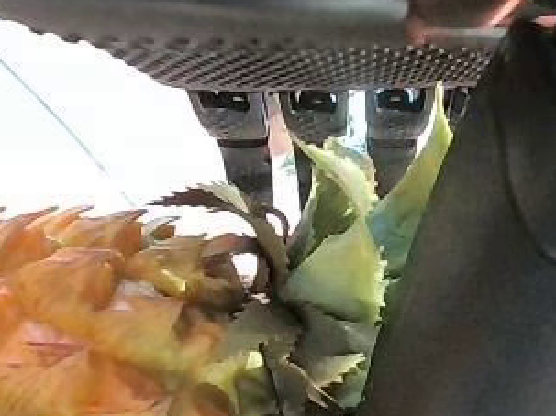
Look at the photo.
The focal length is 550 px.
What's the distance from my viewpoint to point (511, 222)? Around 4.9 cm.
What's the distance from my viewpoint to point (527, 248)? Around 4.8 cm.
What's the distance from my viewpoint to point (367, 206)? Around 9.6 cm.
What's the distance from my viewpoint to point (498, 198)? Around 5.0 cm.
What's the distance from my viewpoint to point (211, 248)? Around 9.9 cm.
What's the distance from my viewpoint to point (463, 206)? Around 5.5 cm.
